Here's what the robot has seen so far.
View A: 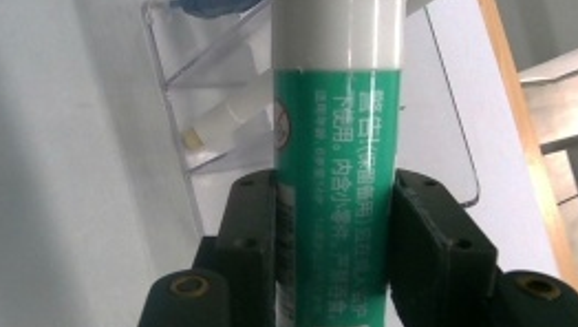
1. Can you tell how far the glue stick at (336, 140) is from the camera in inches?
3.2
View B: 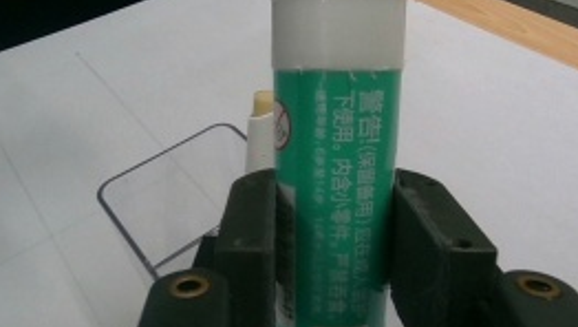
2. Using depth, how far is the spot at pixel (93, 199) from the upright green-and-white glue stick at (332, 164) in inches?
10.4
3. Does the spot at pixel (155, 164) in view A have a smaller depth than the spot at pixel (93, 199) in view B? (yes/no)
yes
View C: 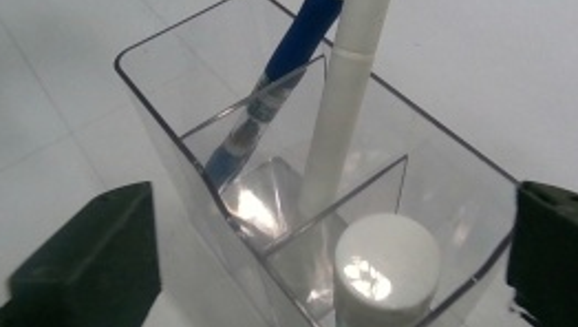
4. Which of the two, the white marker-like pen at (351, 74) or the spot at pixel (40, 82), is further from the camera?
spot at pixel (40, 82)
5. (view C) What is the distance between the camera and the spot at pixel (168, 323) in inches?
8.3
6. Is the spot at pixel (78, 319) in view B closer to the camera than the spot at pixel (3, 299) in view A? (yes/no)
no
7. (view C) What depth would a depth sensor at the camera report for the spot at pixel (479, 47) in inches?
11.9
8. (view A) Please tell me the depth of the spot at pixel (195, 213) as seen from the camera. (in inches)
8.5
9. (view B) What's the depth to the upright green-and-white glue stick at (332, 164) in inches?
3.5
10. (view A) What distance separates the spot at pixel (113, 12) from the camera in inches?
8.4
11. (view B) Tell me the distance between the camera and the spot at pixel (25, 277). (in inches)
10.8
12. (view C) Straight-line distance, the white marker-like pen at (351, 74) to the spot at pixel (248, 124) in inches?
1.5
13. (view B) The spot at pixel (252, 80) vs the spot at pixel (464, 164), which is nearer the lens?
spot at pixel (464, 164)
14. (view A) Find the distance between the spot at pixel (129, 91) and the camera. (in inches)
8.2
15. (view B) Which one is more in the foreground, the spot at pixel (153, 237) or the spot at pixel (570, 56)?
spot at pixel (153, 237)
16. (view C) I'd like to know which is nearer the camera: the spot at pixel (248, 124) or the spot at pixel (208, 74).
spot at pixel (248, 124)
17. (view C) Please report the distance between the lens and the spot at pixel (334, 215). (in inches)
5.8
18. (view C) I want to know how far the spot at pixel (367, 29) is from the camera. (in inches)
5.6
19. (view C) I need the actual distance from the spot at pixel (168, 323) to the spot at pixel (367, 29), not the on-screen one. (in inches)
5.9
